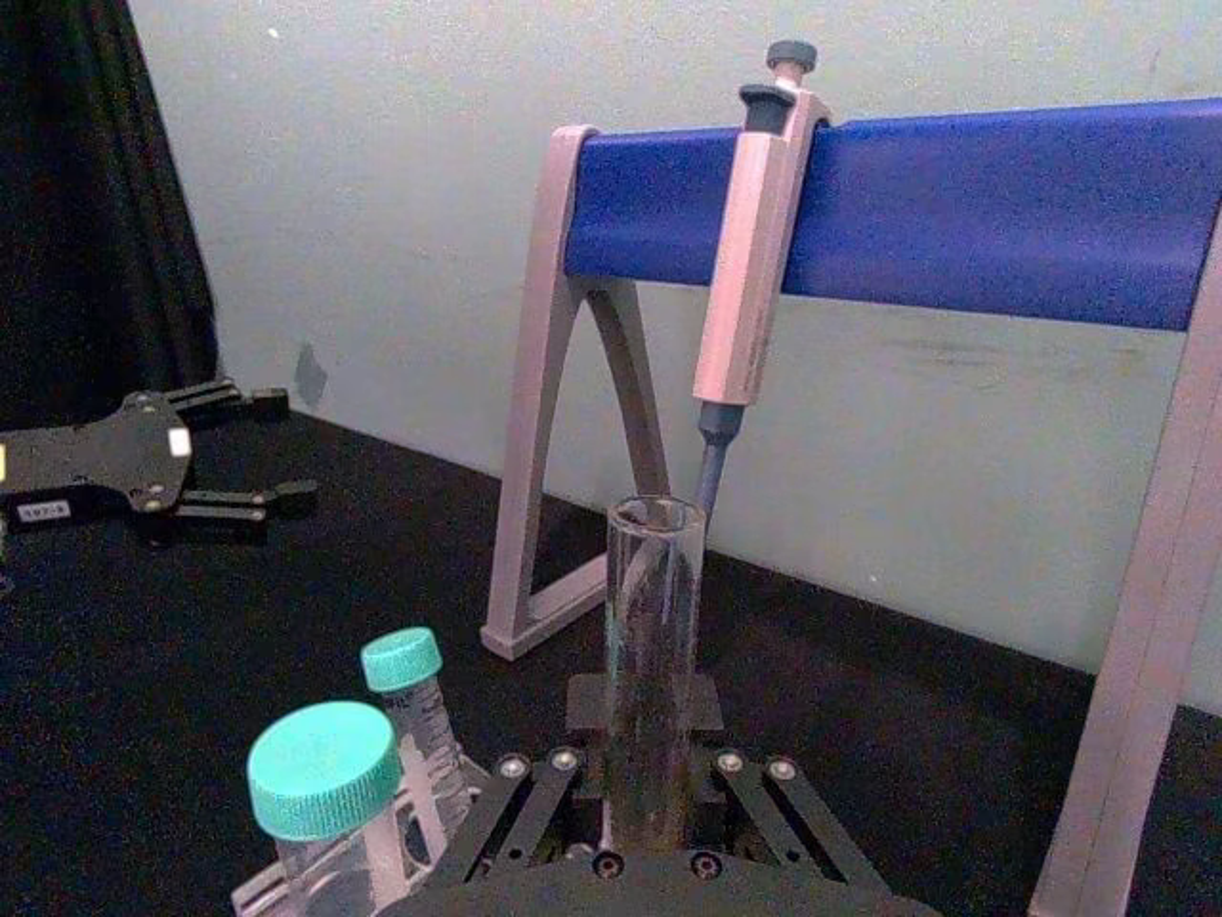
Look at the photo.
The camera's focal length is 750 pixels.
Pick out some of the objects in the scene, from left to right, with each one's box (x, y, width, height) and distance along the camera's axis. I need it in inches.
black curtain: [0, 0, 216, 430]; 34.4 in
plastic tube with turquoise cap: [246, 701, 161, 216]; 6.6 in
plastic tube with turquoise cap: [361, 627, 109, 237]; 8.3 in
pipette: [693, 40, 136, 478]; 10.7 in

